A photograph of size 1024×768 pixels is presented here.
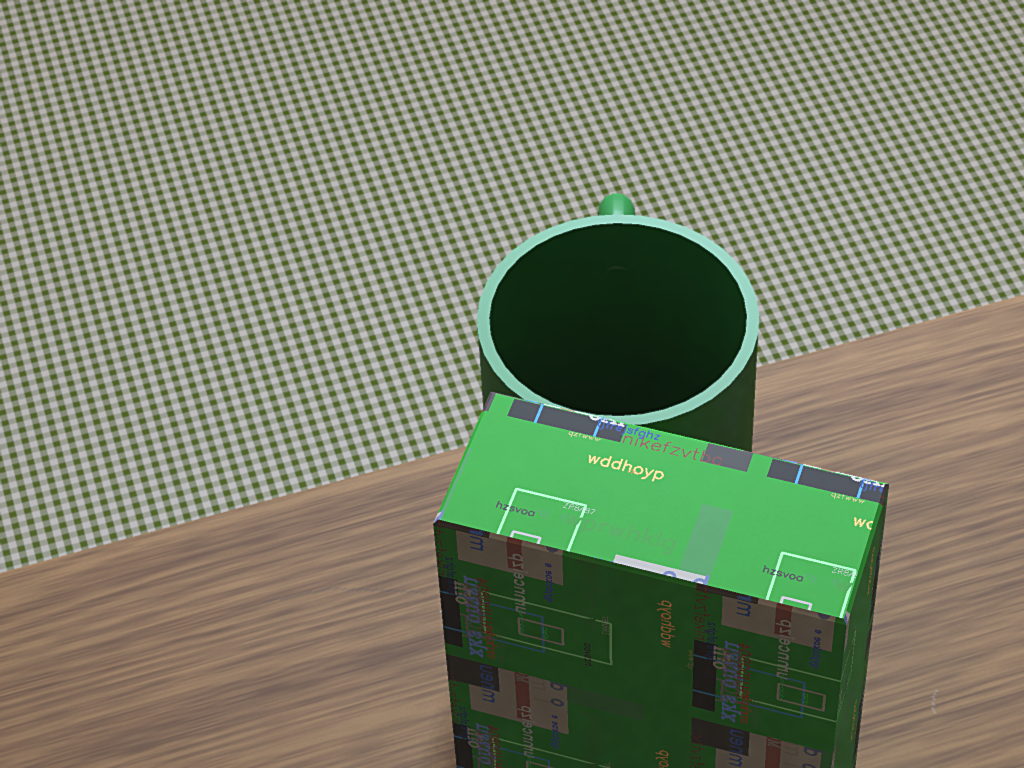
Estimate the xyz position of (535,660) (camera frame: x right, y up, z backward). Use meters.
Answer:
(0.005, -0.058, -0.555)

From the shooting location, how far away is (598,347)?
707 millimetres

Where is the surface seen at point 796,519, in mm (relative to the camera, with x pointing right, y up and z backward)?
(56, -27, -526)

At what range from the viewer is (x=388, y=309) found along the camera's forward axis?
170.3 cm

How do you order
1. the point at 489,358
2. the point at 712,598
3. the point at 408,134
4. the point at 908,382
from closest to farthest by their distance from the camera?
1. the point at 712,598
2. the point at 489,358
3. the point at 908,382
4. the point at 408,134

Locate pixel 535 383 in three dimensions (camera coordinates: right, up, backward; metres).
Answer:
(0.006, 0.000, -0.706)

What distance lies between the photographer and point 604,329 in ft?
2.30

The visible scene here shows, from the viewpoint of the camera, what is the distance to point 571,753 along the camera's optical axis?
57.8 cm

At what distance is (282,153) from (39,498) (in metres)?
0.32

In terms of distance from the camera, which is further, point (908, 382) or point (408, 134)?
point (408, 134)

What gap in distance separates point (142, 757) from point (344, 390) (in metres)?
0.97

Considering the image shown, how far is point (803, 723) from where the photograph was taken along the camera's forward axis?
0.54 meters

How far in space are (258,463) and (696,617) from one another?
3.665ft

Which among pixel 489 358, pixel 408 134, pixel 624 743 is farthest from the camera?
pixel 408 134

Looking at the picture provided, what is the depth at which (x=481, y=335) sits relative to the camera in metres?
0.65

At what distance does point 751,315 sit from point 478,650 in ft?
0.44

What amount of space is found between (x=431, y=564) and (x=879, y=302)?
3.271 feet

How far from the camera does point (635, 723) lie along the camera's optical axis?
0.56 meters

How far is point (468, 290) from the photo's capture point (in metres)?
1.71

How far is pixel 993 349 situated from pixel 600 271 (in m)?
0.15

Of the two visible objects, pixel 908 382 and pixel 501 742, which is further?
pixel 908 382

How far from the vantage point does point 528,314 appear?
0.68m
